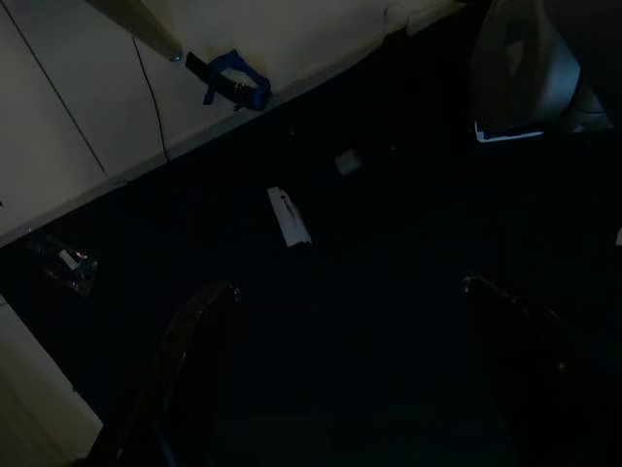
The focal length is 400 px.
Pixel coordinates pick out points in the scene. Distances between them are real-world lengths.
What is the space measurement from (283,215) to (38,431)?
76.0cm

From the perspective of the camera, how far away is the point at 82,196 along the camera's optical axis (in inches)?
25.56

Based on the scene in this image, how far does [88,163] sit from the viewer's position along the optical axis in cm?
62.7

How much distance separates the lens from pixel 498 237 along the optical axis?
0.568 m

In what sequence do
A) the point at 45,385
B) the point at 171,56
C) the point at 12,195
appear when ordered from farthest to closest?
the point at 45,385 → the point at 12,195 → the point at 171,56

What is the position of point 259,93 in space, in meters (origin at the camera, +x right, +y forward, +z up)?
(-0.080, 0.548, 0.191)

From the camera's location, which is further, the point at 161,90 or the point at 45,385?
the point at 45,385

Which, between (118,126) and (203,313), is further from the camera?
(118,126)

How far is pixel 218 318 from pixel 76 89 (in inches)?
25.45

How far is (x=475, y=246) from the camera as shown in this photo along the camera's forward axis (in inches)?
22.66

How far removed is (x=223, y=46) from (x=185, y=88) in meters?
0.079

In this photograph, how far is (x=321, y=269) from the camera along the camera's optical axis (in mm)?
621

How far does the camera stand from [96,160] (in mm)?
623

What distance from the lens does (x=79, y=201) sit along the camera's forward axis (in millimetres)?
654

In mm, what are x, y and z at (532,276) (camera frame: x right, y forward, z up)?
(314, 576, -66)

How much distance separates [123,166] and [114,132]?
53mm

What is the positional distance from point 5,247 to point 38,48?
363mm

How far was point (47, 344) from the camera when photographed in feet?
2.534

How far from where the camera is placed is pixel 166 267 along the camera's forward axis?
664 mm

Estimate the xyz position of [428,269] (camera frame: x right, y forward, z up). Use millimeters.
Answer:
(167, 595, -56)

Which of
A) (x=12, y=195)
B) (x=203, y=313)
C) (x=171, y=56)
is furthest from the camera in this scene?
(x=12, y=195)

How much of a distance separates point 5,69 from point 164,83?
26.5 cm

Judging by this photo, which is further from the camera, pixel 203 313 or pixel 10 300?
pixel 10 300
